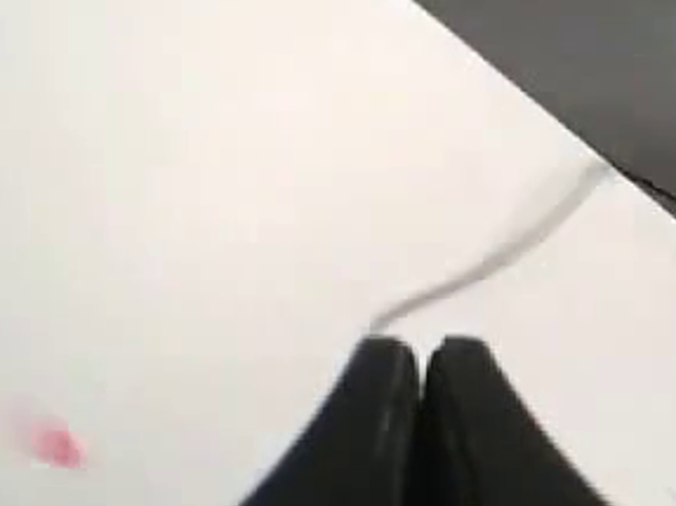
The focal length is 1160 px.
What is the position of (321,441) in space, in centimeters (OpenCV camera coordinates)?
(-0.1, 1.5, 9.3)

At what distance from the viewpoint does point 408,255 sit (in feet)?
1.72

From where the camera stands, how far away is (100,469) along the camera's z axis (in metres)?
0.45

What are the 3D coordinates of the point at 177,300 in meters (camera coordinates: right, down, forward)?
(-0.066, 0.019, 0.486)

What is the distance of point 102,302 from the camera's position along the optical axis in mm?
477

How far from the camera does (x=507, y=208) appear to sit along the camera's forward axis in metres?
0.55

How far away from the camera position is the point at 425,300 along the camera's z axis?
51.5cm

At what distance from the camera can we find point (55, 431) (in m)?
0.45

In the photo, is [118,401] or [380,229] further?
[380,229]

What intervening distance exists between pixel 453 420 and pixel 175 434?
1.227 feet

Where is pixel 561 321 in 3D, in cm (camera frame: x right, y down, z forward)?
(10.2, 3.1, 52.8)

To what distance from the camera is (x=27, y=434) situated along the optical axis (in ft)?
1.46

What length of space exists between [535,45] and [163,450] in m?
0.92

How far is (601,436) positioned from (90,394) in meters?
0.21

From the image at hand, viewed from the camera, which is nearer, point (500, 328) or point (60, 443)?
point (60, 443)

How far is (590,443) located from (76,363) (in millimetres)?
216

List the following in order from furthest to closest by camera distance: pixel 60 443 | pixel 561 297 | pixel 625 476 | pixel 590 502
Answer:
pixel 561 297, pixel 625 476, pixel 60 443, pixel 590 502

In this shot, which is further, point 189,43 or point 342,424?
point 189,43

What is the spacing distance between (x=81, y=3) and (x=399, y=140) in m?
0.16

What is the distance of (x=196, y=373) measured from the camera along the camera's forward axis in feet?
1.55

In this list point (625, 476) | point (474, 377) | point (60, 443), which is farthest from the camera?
point (625, 476)

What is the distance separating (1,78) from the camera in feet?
1.68

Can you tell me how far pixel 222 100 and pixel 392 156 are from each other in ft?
0.27
